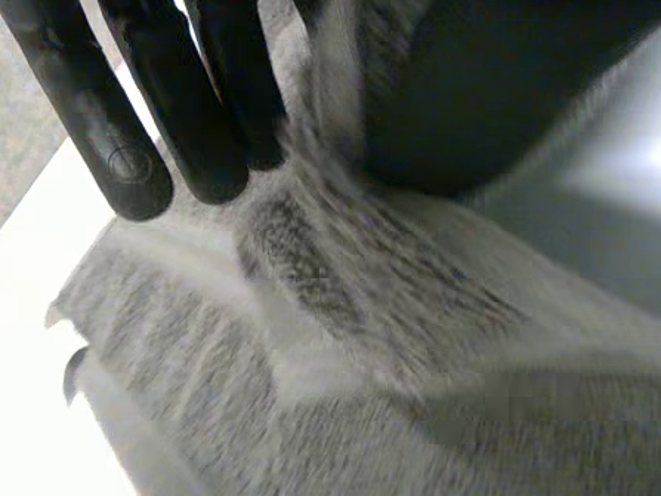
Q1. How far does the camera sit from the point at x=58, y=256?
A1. It's 53.4cm away.

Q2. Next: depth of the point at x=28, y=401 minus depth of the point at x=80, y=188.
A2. Approximately -10.9cm.

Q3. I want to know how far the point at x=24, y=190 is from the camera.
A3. 65.6cm.

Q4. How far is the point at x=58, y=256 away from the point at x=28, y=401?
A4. approx 13.8cm

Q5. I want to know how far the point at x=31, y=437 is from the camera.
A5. Roughly 43.6cm from the viewpoint.

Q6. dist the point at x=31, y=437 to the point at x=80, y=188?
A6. The distance is about 24.4cm.

